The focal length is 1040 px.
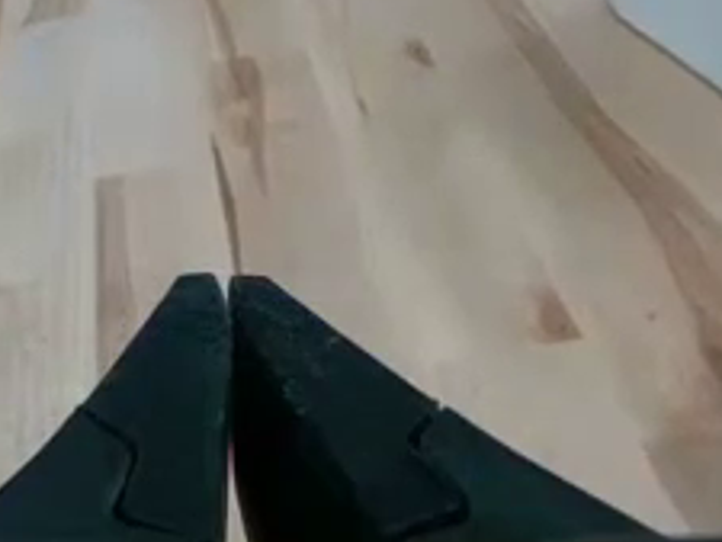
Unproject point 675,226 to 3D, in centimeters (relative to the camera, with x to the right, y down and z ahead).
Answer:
(8.9, -1.4, 32.7)

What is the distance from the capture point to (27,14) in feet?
1.521

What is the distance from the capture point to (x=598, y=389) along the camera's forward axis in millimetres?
284

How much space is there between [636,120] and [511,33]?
0.071 meters

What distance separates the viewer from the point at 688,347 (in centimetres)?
29.2

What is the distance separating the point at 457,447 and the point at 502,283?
242 mm

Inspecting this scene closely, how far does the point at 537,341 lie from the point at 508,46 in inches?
5.92

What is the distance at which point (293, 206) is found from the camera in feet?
1.131

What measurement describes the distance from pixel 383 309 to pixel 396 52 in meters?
0.139

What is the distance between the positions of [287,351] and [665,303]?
0.233m

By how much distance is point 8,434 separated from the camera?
0.280 meters

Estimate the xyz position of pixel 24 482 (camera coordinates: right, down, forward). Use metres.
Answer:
(-0.021, 0.013, 0.064)

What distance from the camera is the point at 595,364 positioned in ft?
0.949

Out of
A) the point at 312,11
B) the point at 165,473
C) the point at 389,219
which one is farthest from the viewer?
the point at 312,11

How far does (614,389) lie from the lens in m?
0.284

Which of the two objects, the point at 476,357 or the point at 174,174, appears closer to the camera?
the point at 476,357

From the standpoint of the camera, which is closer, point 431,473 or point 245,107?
point 431,473

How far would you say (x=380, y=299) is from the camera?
1.021ft

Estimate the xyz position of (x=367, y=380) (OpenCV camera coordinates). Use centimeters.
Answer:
(0.0, 0.8, 8.3)

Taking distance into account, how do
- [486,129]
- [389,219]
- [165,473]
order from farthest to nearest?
[486,129], [389,219], [165,473]

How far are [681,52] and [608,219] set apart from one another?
0.089 meters

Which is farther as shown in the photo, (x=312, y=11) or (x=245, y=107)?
(x=312, y=11)

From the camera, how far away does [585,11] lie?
421 mm
